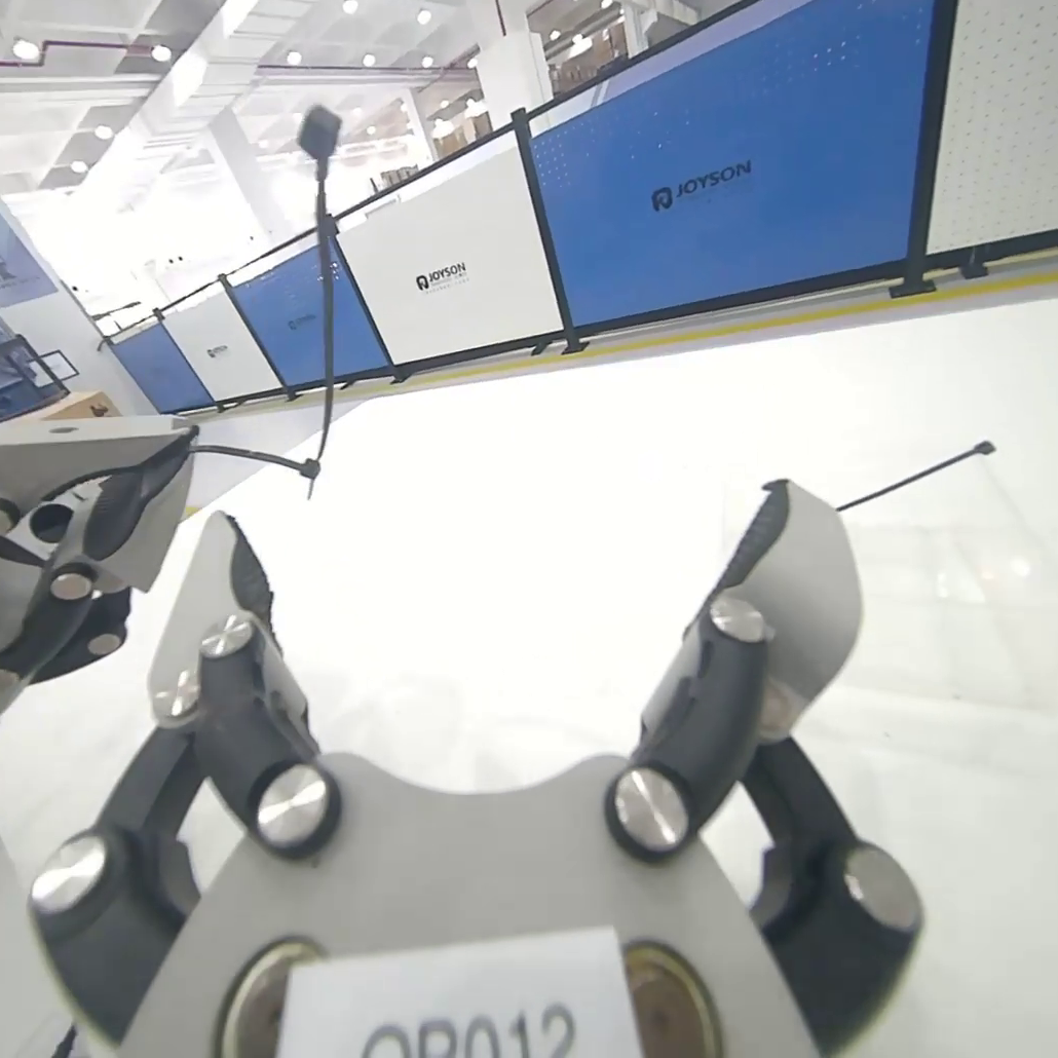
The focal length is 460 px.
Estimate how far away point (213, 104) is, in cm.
410.4
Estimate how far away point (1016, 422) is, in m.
0.256
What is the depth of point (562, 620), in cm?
24.8
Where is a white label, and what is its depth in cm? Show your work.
Position in the image: (451, 991)
Edges: (286, 992), (629, 992)
Size in pixels = 629 − 286 = 343 px
True size ≈ 3.2 cm
Depth = focal length × true size ÷ size in pixels = 460 × 3.2 ÷ 343 = 4.3 cm
